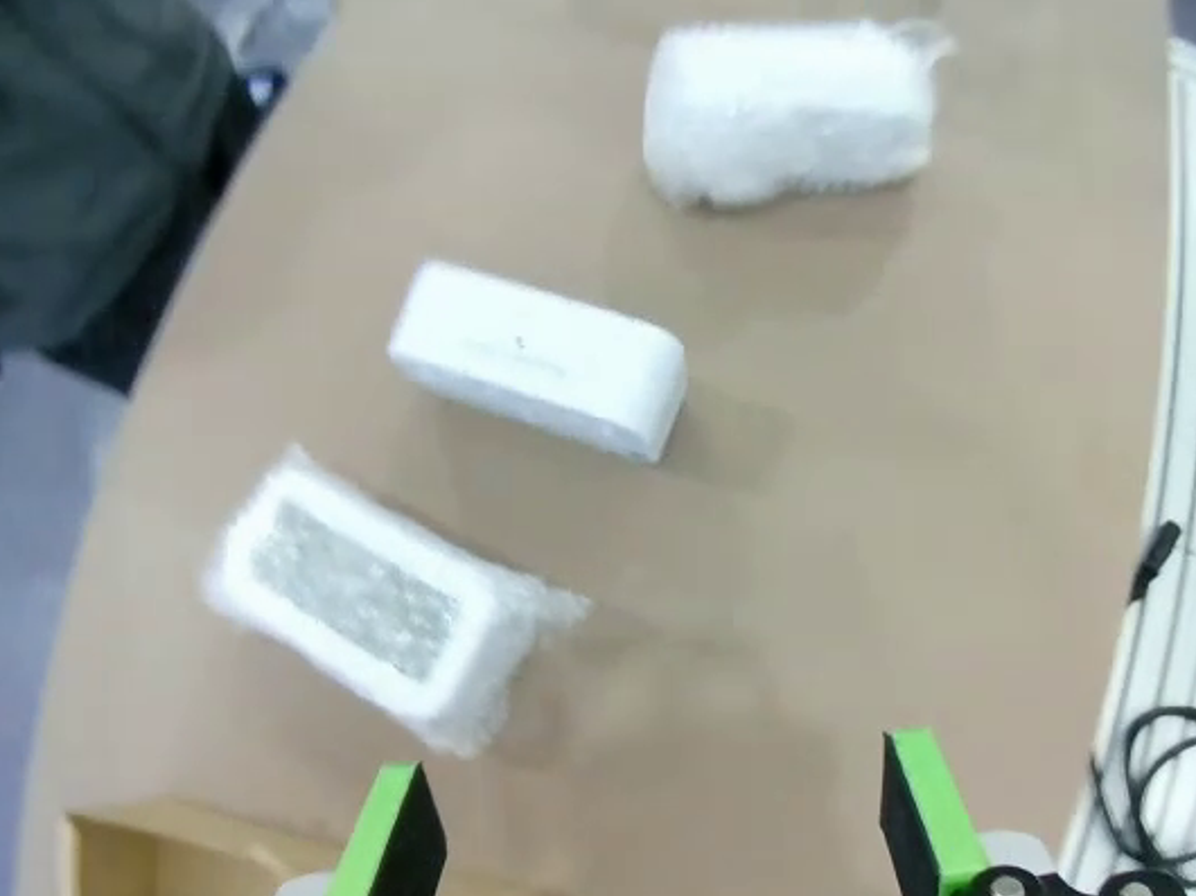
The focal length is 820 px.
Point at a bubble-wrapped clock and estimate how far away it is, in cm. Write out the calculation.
Pixel: (382, 599)
Edge pixels: (346, 684), (428, 528)
Size in pixels = sqrt((428 - 346)**2 + (684 - 528)**2) = 176 px
Actual size ~ 8.1 cm
Distance = focal length * actual size / size in pixels = 820 * 8.1 / 176 = 37.7 cm
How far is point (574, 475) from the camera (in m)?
0.418
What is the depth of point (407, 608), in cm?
35.6
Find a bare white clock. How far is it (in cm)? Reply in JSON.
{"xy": [540, 359], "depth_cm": 35.3}
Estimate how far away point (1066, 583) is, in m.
0.389
